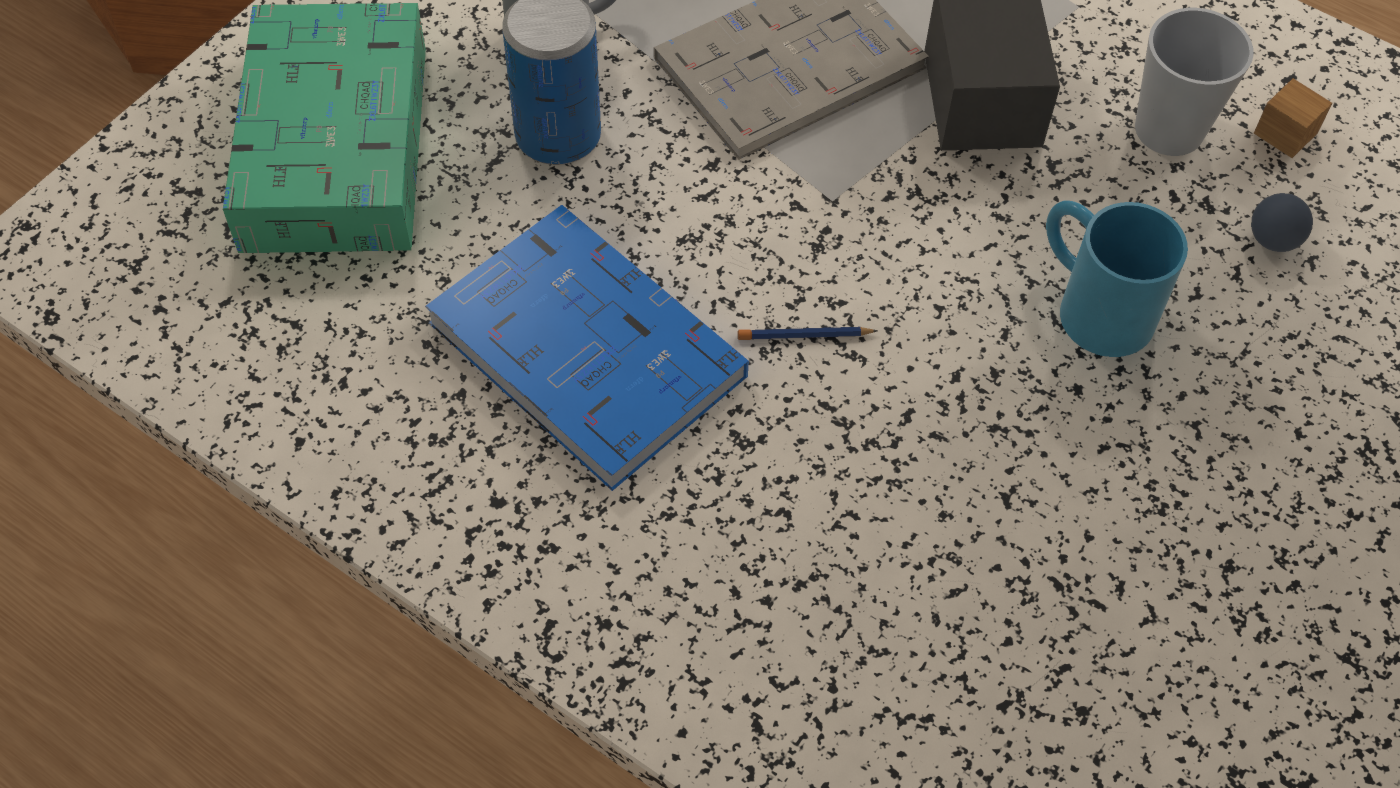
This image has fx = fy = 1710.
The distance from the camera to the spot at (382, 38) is 128cm.
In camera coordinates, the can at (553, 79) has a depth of 121cm.
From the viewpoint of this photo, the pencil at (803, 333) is 120cm away.
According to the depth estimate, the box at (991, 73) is 125cm from the camera.
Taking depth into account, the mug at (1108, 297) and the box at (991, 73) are 21cm apart.
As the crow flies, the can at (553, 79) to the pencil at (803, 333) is 25cm.
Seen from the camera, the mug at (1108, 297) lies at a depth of 115cm.
